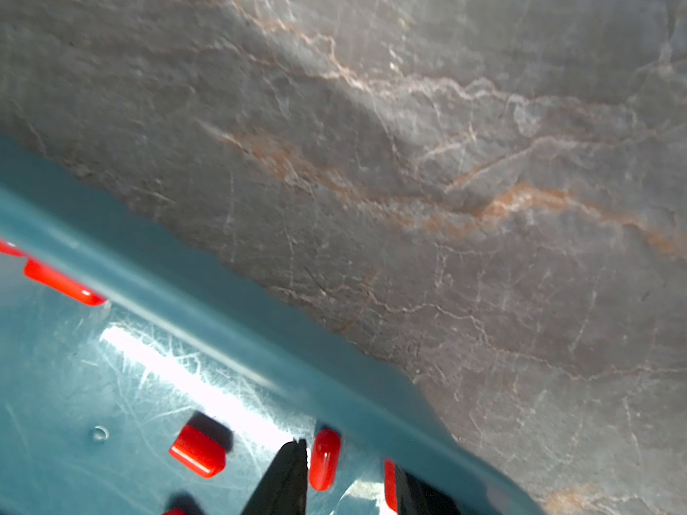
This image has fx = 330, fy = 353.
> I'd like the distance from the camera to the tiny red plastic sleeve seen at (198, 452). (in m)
0.106 m
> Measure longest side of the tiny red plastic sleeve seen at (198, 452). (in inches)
0.7 in
